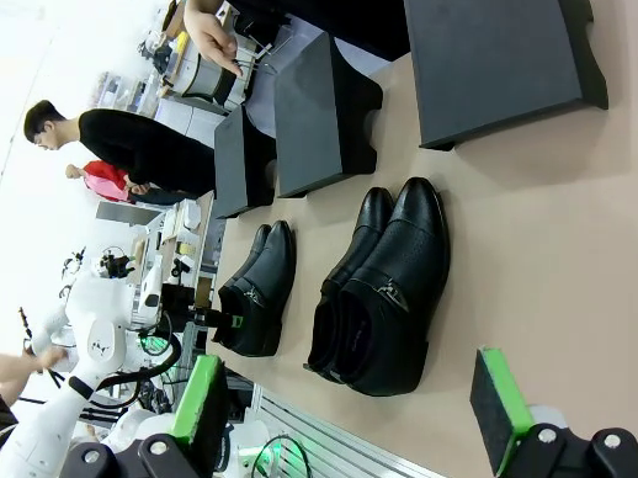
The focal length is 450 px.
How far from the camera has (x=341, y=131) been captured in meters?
0.67

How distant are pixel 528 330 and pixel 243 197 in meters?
0.74

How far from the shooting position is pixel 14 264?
4.13 metres

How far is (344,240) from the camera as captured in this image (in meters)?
0.72

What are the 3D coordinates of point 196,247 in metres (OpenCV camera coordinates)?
(-0.629, 0.040, 2.226)

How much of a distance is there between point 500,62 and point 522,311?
0.830 feet

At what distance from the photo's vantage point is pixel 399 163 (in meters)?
0.64

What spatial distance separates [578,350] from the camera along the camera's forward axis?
13.64 inches

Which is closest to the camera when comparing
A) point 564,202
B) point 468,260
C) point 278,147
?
point 564,202

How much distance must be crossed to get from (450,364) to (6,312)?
5.04 m

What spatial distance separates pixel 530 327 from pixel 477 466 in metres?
0.16

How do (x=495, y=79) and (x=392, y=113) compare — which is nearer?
(x=495, y=79)

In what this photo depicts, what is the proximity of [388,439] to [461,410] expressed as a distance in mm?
126

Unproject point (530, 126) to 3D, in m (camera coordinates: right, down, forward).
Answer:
(0.234, -0.126, 0.446)

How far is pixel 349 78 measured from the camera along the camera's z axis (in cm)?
68.6

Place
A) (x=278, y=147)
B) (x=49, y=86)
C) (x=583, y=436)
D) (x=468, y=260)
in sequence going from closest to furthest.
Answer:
(x=583, y=436) → (x=468, y=260) → (x=278, y=147) → (x=49, y=86)

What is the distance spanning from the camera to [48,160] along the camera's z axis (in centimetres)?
455.1

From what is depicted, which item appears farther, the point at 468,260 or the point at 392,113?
the point at 392,113

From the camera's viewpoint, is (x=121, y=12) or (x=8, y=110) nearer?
(x=8, y=110)

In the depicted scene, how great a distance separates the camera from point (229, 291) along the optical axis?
858 mm

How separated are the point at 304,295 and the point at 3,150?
16.597 feet

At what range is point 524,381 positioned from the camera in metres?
0.39

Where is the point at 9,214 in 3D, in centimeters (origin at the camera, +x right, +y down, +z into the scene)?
(-348.0, -27.6, 415.1)
